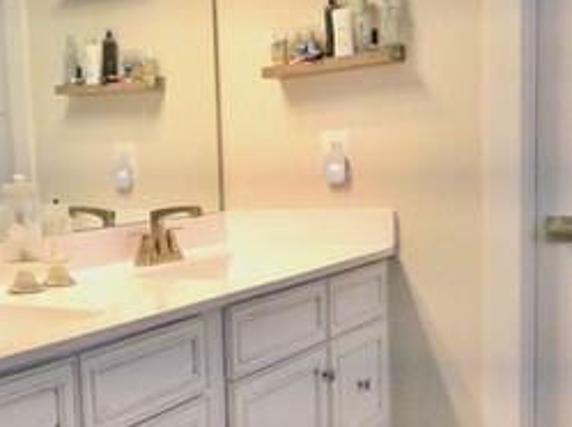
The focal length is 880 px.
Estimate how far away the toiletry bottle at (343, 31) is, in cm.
226.2
